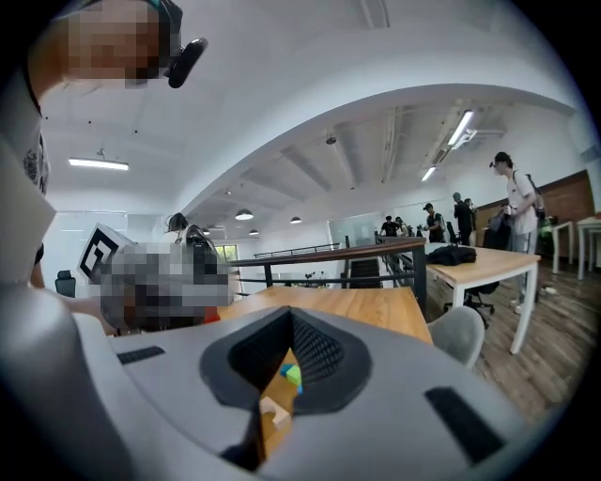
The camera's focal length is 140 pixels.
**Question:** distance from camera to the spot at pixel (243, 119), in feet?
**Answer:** 4.7

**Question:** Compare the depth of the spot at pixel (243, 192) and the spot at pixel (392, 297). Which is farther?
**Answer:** spot at pixel (243, 192)

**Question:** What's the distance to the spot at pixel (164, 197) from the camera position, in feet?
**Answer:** 9.0

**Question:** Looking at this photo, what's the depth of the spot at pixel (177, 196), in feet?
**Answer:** 8.5

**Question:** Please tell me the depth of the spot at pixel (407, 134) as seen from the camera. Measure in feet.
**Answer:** 7.9

